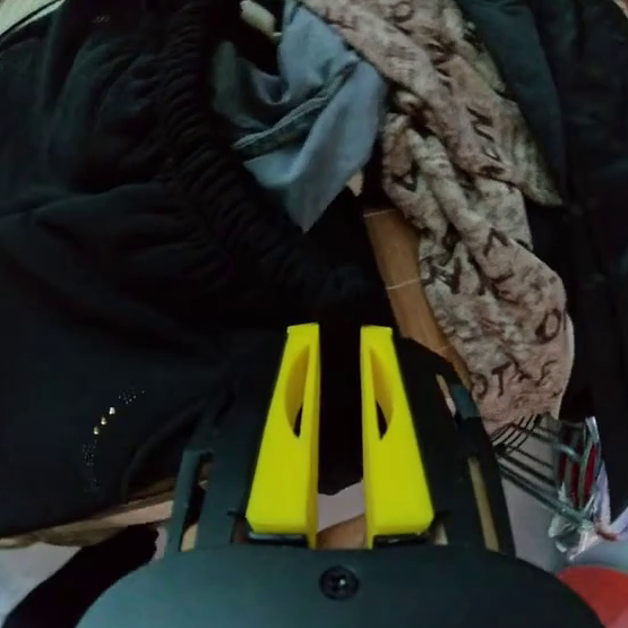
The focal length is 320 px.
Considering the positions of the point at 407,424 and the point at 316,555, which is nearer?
the point at 316,555

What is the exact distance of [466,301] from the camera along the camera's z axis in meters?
0.256

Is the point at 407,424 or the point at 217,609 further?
the point at 407,424

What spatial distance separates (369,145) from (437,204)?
0.255 feet

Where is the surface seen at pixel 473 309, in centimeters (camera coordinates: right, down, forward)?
(13.9, -0.6, 25.6)

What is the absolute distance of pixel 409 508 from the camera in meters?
0.057

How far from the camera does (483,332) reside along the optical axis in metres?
0.254

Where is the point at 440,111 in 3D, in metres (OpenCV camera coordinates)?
(0.099, -0.169, 0.220)

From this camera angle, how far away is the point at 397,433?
75 millimetres

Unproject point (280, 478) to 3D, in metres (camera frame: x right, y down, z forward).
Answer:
(-0.008, 0.037, 0.066)

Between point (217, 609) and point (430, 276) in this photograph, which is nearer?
point (217, 609)

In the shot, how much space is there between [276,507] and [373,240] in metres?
0.254

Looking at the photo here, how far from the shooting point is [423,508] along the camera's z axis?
5.7 centimetres

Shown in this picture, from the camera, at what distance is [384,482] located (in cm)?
6.3

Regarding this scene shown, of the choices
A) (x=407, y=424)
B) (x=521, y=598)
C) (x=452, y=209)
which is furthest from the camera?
(x=452, y=209)

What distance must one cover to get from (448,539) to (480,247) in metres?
0.237

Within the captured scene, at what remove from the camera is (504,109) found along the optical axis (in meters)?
0.242

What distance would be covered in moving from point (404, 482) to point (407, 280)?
0.779 ft

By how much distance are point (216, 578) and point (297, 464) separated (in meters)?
0.032

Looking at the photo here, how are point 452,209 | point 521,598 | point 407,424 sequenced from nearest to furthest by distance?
point 521,598, point 407,424, point 452,209

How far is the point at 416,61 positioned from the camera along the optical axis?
0.216 metres

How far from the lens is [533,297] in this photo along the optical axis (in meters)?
0.227

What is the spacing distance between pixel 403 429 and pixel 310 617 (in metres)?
0.050
